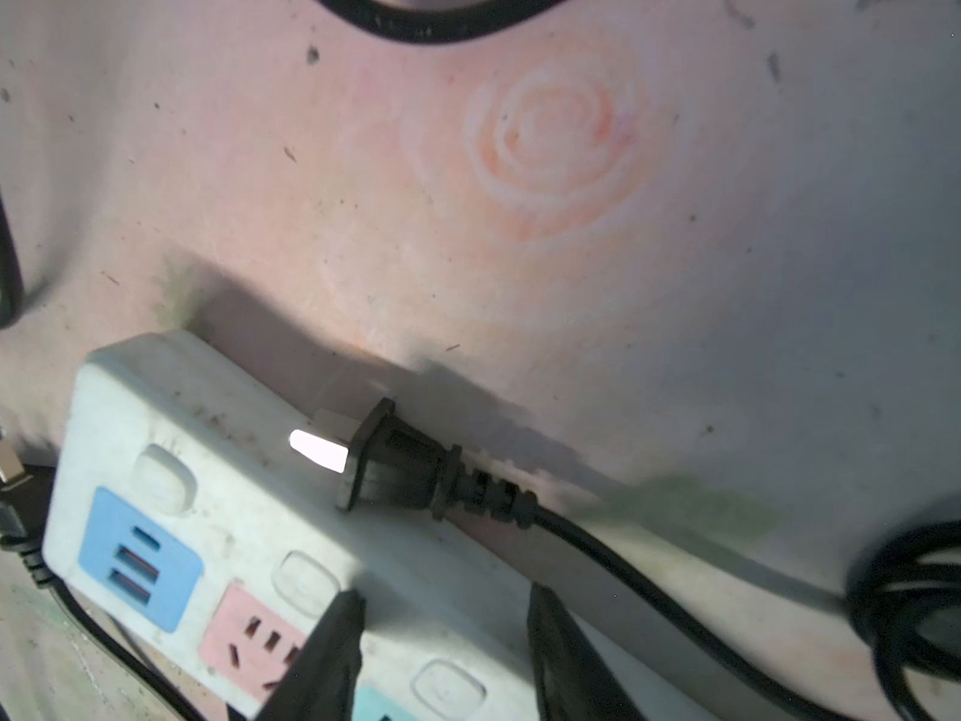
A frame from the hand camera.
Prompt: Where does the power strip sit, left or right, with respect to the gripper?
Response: left

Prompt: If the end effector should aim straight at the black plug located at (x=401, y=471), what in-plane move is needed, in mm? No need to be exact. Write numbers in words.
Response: left: eight millimetres, up: twenty-seven millimetres

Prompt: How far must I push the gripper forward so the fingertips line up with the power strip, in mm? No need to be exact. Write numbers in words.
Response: ten millimetres

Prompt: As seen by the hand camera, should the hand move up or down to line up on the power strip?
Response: up

